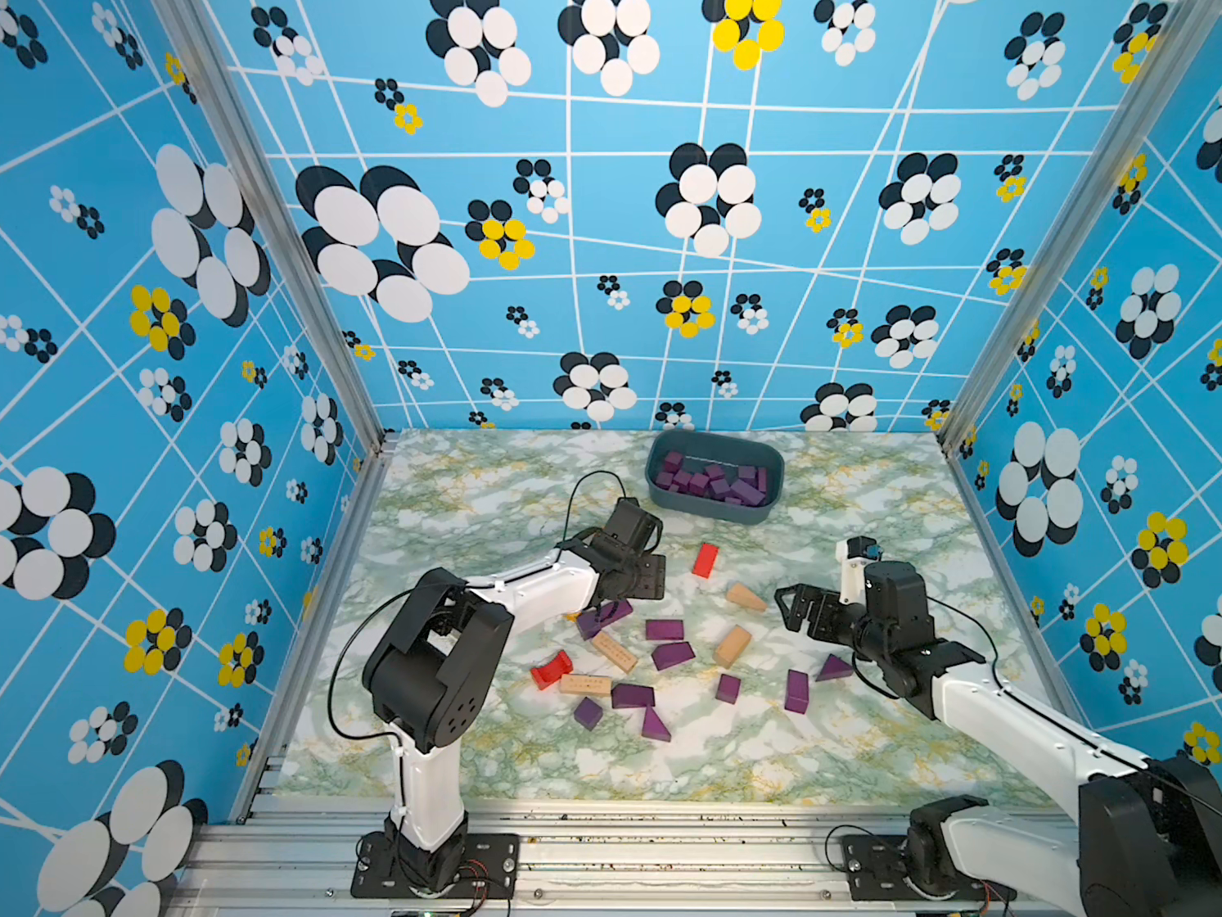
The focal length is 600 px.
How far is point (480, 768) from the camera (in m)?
0.831
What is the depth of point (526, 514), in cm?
111.2
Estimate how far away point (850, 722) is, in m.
0.873
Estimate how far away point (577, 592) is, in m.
0.657
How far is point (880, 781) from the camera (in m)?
0.820
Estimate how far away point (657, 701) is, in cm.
89.0
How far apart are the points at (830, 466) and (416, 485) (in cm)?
80.5
